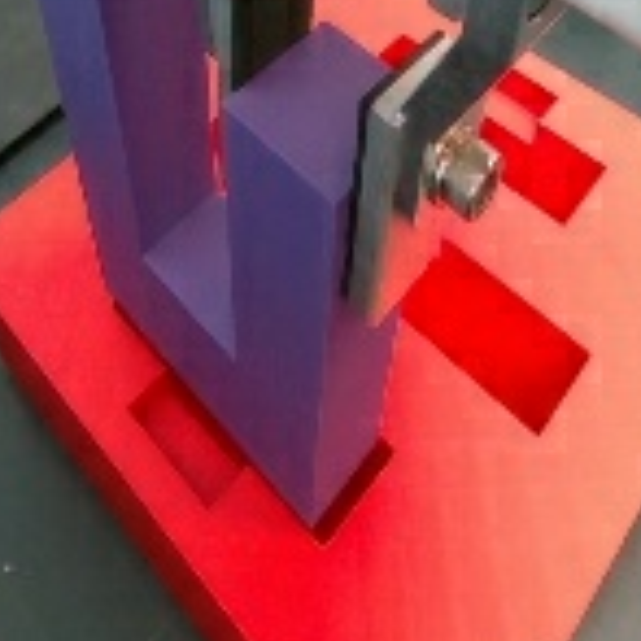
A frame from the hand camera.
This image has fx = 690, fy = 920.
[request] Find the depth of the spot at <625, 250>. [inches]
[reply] 10.1 in
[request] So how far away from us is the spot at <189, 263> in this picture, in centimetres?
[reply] 20.5 cm
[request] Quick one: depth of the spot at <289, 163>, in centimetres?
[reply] 12.9 cm
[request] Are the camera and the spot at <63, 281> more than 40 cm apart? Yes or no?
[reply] no
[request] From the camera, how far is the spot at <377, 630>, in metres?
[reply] 0.187 m
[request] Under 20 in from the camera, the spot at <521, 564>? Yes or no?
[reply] yes
